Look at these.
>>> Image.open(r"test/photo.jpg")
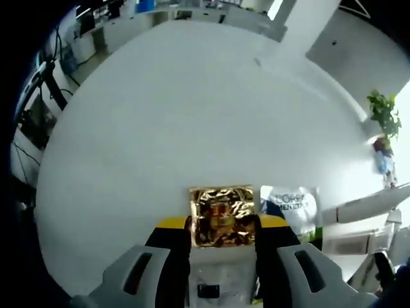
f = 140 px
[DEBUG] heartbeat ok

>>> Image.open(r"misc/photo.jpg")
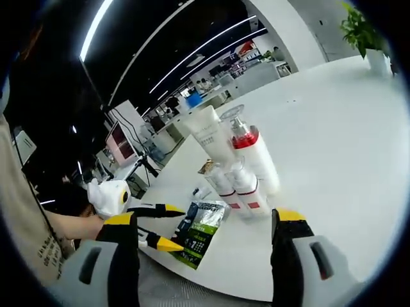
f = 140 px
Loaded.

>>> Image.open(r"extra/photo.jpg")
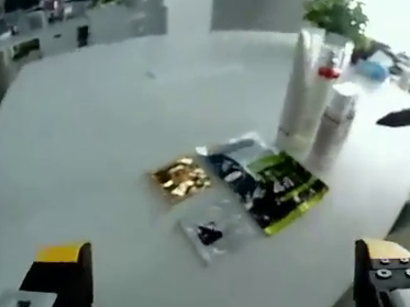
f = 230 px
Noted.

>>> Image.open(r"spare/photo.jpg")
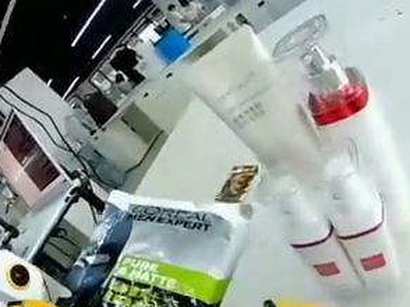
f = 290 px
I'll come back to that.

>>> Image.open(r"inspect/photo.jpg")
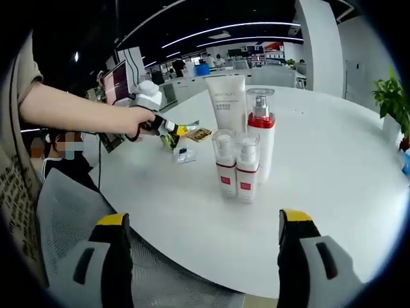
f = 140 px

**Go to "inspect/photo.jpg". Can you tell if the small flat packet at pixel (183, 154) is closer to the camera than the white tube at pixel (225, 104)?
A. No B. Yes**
A

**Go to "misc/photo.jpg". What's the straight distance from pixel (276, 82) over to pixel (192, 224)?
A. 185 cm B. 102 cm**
B

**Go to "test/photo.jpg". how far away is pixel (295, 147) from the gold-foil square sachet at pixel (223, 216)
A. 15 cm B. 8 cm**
A

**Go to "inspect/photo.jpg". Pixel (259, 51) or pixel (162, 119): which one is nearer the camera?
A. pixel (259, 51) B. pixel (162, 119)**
B

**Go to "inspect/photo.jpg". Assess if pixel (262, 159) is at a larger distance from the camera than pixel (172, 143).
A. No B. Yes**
A

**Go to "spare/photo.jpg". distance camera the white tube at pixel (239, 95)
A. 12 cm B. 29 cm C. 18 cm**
C

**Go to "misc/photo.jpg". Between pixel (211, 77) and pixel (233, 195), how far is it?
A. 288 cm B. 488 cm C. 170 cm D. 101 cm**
B

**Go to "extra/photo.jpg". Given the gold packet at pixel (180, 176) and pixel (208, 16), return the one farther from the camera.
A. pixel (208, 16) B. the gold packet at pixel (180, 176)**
A

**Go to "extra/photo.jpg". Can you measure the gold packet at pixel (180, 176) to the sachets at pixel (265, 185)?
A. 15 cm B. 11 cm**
B

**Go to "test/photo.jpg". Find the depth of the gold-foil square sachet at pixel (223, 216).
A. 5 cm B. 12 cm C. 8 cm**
B

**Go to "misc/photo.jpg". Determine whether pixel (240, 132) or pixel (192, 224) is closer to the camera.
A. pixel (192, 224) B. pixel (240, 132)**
B

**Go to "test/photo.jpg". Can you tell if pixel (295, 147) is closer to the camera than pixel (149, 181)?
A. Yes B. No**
B

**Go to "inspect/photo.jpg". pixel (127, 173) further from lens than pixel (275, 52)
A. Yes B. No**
B

